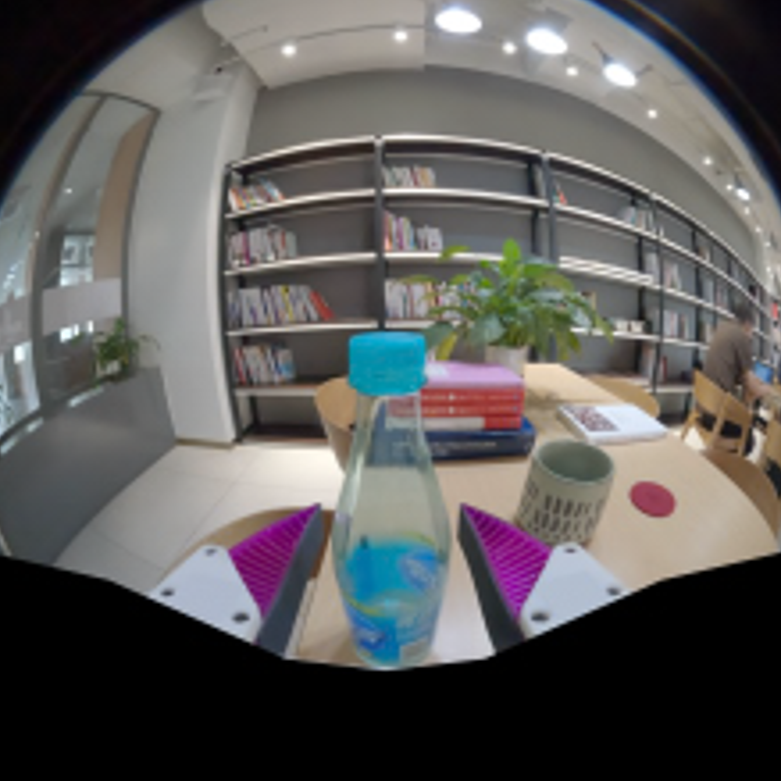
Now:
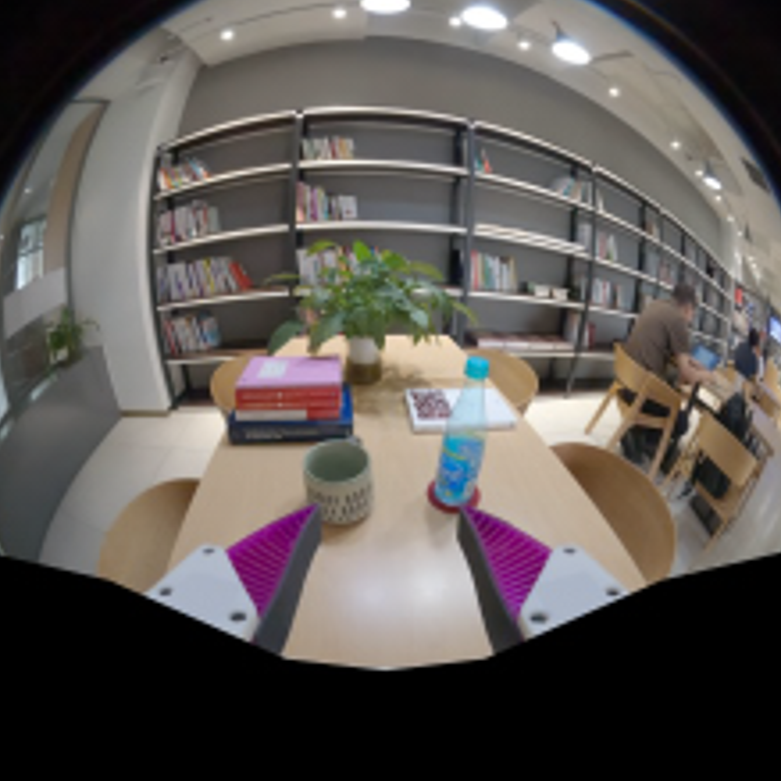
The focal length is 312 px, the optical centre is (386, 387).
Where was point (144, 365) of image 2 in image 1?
[209, 392]
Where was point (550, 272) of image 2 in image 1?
[625, 306]
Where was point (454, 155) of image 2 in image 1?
[530, 187]
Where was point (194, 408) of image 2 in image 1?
[261, 443]
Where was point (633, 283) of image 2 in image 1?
[694, 311]
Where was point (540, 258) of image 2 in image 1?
[615, 292]
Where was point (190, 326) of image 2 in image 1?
[263, 356]
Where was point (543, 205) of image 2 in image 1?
[613, 236]
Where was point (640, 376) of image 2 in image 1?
[718, 398]
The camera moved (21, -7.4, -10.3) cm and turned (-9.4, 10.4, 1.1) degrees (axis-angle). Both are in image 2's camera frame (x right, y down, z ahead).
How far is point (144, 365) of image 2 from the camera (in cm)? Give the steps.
In image 1: (209, 392)
Lens distortion: too large to triangulate
Depth by eye ≈ 176.1 cm
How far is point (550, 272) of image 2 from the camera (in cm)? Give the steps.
In image 1: (625, 306)
Lens distortion: too large to triangulate
Depth by eye ≈ 216.4 cm
